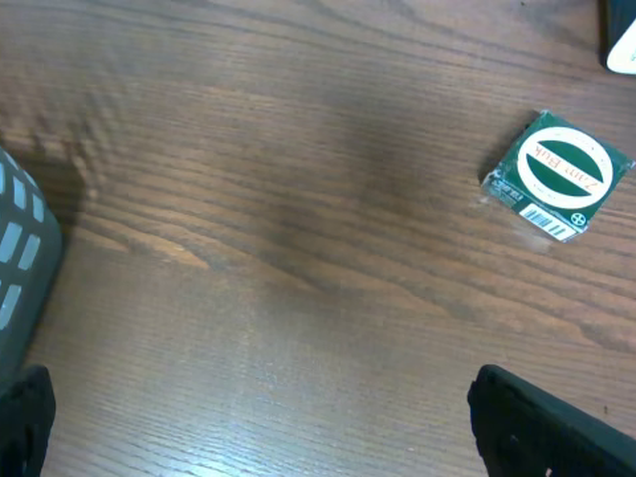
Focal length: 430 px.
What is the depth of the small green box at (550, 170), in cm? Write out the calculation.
Actual span ≈ 6.3 cm
Opposite edges: (514, 144), (600, 205)
Span in pixels = √((600 − 514)² + (205 − 144)²) = 105 px
Distance from the camera = focal length × actual span ÷ span in pixels = 430 × 6.3 ÷ 105 = 25.8 cm
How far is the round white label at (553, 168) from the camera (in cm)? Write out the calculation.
Actual span ≈ 5.8 cm
Opposite edges: (517, 168), (612, 168)
Span in pixels = 612 − 517 = 95 px
Distance from the camera = focal length × actual span ÷ span in pixels = 430 × 5.8 ÷ 95 = 26.3 cm
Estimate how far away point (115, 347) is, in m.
0.291
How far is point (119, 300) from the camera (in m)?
0.301
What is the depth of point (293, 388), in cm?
27.4
